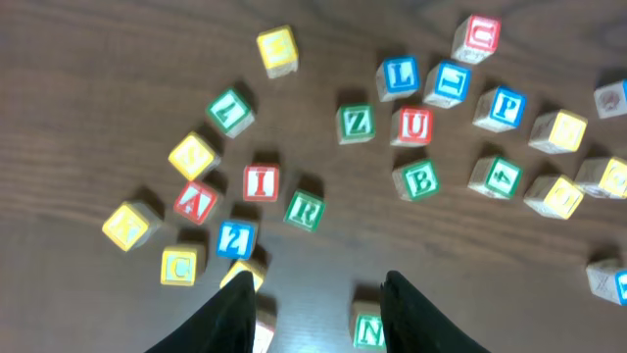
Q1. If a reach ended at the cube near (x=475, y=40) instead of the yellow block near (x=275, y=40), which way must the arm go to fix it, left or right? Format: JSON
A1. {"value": "left"}

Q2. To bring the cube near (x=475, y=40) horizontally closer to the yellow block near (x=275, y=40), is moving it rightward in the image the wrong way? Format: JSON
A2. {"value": "yes"}

